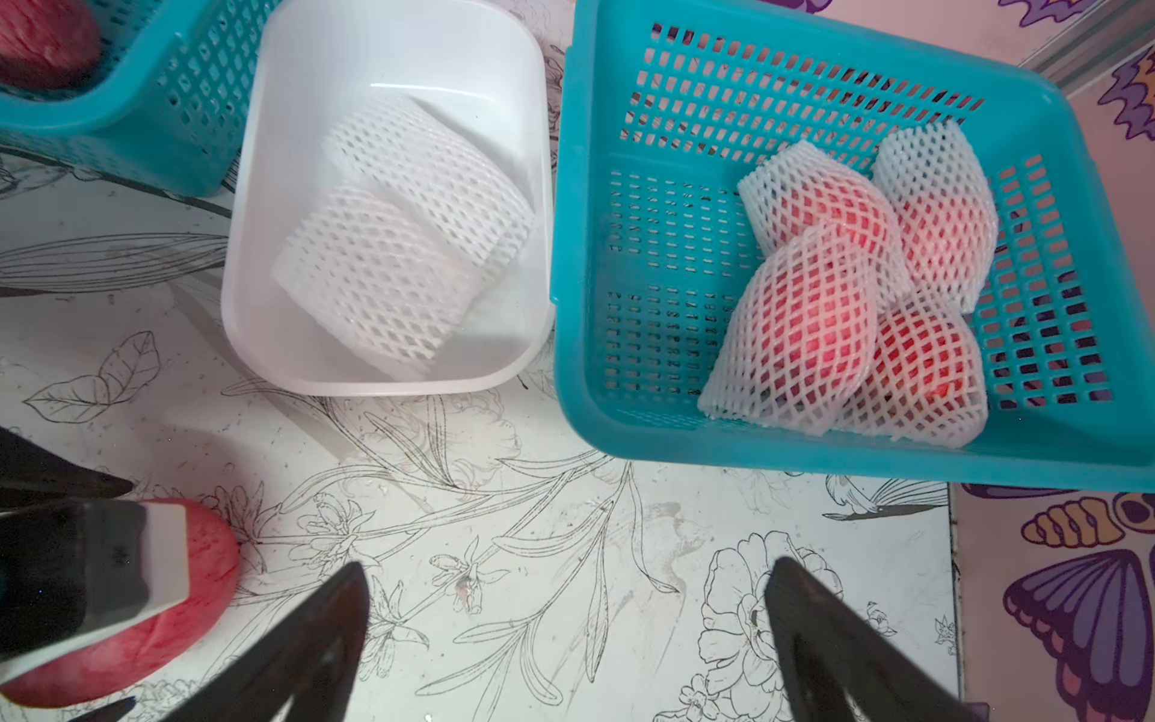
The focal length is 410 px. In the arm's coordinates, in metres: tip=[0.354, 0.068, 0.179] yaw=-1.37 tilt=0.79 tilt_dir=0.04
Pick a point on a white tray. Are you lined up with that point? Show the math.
White tray: pixel (451, 51)
Going straight down, the gripper lands at: (524, 529)
Gap right in the image ≈ -0.070 m
Gap up in the image ≈ 0.304 m
Image right, in the arm's axes = (cos(yaw), sin(yaw)) = (cos(-1.37), sin(-1.37)) = (0.199, -0.980)
Image up, in the arm's axes = (-sin(yaw), cos(yaw)) = (0.980, 0.199)
Move = gap right * image right + gap up * image up = -0.070 * (0.199, -0.980) + 0.304 * (0.980, 0.199) = (0.284, 0.129) m
Target = tip + move = (0.354, 0.068) + (0.284, 0.129) = (0.638, 0.197) m
Length of the move = sqrt(0.284^2 + 0.129^2) = 0.312 m
Lined up (within 0.02 m)? 0.312 >= 0.02, so no
